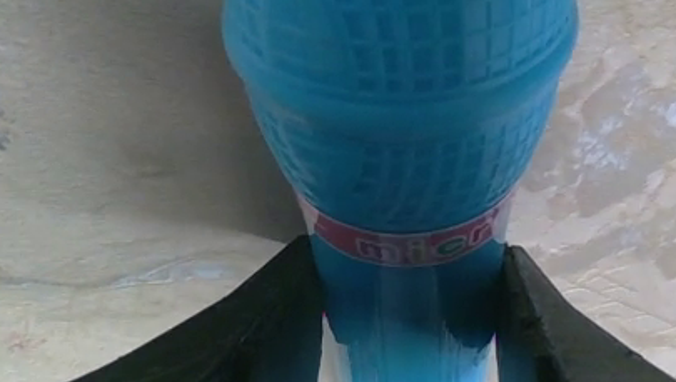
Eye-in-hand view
Prompt: Which has the larger depth value, the spot at (344, 69) or the spot at (416, 327)?
1: the spot at (416, 327)
2: the spot at (344, 69)
Response: 1

Prompt: What depth does the camera see the spot at (67, 137) at?
1: 0.038 metres
2: 0.127 metres
3: 0.234 metres
4: 0.069 metres
Response: 2

Prompt: How far does the camera sit from the spot at (316, 182)?
1: 0.107 metres
2: 0.183 metres
Response: 1

Prompt: Q: distance between the spot at (416, 327) and the spot at (489, 246)?
1: 0.093 metres
2: 0.033 metres
3: 0.055 metres
4: 0.020 metres
Response: 4

Prompt: Distance of the spot at (511, 125) from the lens?
1: 0.052 metres
2: 0.097 metres
Response: 2

Prompt: What depth would a depth sensor at the camera report for the spot at (279, 109)?
1: 0.507 metres
2: 0.097 metres
3: 0.168 metres
4: 0.292 metres
Response: 2

